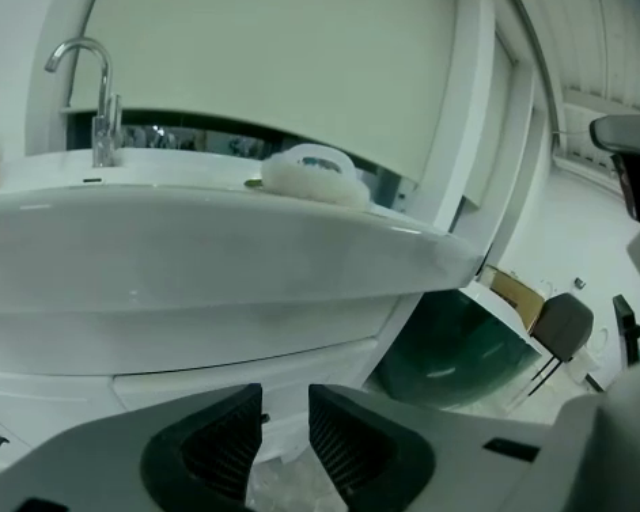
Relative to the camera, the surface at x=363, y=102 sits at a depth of 77.7cm.
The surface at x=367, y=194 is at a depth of 33.8cm.
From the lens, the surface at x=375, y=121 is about 84.3cm away.
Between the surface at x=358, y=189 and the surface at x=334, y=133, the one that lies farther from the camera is the surface at x=334, y=133.
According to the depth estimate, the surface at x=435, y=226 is 113.7cm from the camera.
